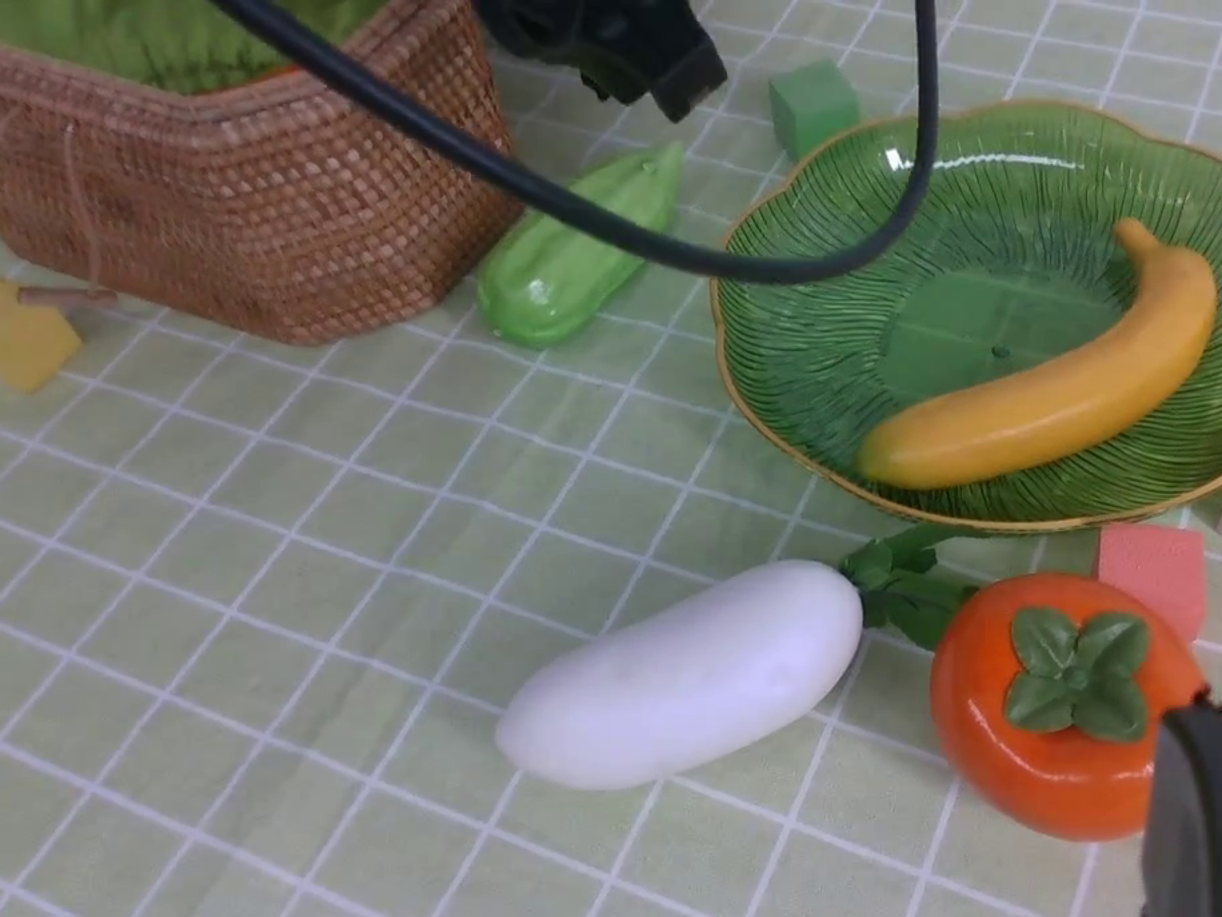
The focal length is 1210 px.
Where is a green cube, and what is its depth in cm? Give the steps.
Position in the image: (813, 106)
Endpoints: (774, 126), (846, 80)
Apparent size = √((846 - 774)² + (126 - 80)²) = 85 px
Real size ≈ 4.3 cm
Distance = focal length · real size / apparent size = 1210 · 4.3 / 85 = 61.2 cm
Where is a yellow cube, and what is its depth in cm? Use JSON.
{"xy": [6, 334], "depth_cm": 55.2}
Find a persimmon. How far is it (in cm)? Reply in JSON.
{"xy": [1058, 701], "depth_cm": 37.1}
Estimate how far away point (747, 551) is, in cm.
48.2
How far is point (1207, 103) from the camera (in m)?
0.631
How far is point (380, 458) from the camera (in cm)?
52.6
